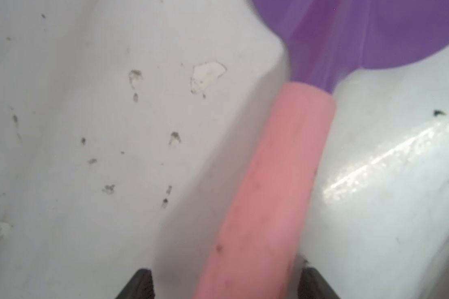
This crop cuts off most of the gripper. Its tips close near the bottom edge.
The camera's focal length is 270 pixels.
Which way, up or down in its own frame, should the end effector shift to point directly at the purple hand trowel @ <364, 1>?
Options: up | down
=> up
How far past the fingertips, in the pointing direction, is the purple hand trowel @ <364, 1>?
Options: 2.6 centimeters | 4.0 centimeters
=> 2.6 centimeters
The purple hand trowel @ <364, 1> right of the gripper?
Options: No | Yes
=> Yes
